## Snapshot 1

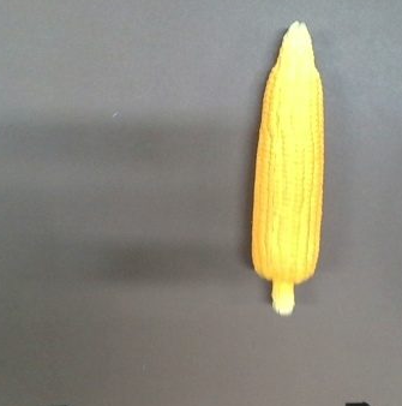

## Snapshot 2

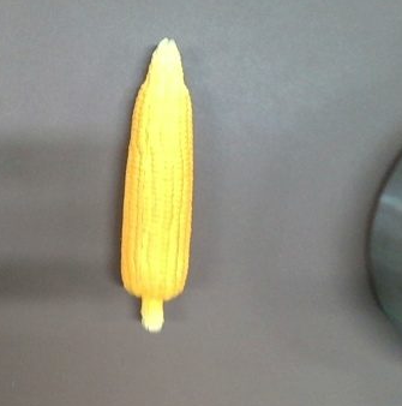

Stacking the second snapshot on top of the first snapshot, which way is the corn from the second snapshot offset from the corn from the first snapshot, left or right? left
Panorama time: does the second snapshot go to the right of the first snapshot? yes
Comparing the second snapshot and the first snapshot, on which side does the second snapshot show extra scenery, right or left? right
